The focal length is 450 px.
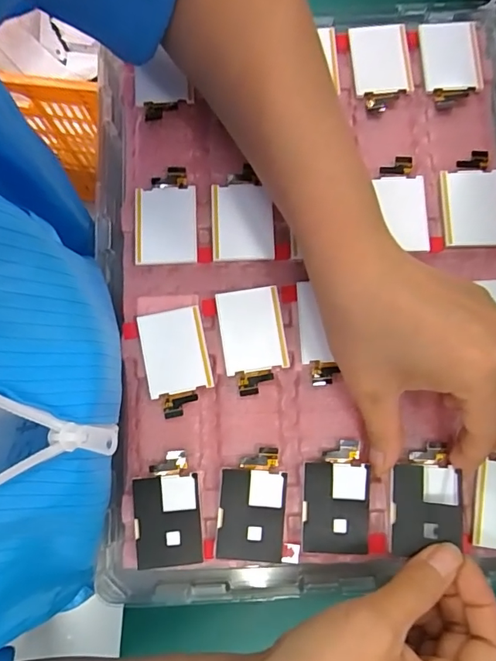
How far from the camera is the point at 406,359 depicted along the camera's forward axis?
19.3 centimetres

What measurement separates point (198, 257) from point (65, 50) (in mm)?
1106

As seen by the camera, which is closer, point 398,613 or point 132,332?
point 398,613

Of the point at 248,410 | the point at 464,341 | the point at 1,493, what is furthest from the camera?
the point at 248,410

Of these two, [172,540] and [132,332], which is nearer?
[172,540]

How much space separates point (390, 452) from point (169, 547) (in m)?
0.126

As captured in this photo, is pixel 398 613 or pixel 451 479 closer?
pixel 398 613

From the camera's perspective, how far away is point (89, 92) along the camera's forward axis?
0.854 meters

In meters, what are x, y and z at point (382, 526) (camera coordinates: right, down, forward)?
(0.073, 0.106, 0.231)

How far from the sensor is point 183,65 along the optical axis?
0.246 m

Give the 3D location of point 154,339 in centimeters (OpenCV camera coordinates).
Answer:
(-5.1, 0.7, 25.7)

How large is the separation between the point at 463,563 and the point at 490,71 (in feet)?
0.967

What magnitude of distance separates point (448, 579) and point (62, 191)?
0.900 ft

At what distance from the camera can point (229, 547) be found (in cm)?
22.5

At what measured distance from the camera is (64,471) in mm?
176

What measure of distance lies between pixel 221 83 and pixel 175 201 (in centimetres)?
7.0

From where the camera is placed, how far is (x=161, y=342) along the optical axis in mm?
256

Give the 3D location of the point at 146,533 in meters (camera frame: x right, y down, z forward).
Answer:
(-0.053, 0.107, 0.229)

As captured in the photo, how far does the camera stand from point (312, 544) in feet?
0.733

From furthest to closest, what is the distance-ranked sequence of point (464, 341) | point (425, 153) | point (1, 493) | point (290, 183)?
point (425, 153) > point (290, 183) > point (464, 341) > point (1, 493)

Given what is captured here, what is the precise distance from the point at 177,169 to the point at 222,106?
5.3 centimetres

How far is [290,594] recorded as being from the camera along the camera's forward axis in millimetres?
224

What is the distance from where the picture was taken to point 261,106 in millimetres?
216
